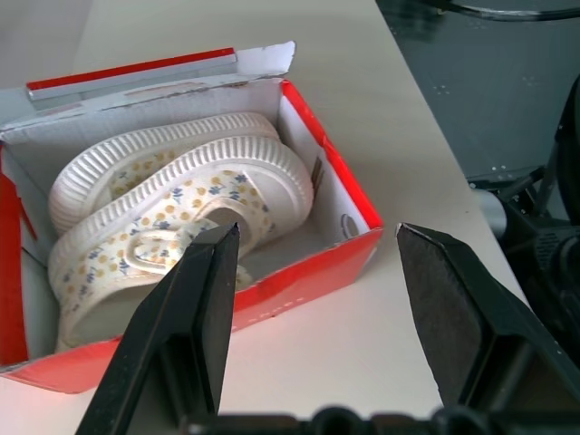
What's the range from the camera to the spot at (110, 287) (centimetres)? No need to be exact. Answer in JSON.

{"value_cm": 16}

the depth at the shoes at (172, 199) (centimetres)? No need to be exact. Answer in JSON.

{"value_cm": 18}

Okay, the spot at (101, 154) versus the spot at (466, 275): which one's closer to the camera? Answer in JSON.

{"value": "spot at (466, 275)"}

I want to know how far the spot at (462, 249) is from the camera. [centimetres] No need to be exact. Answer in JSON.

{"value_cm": 8}

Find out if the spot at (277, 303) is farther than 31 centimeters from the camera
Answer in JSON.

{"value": false}

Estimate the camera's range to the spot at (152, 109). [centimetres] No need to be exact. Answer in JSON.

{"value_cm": 21}

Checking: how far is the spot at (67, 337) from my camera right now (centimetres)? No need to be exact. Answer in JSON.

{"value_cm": 16}

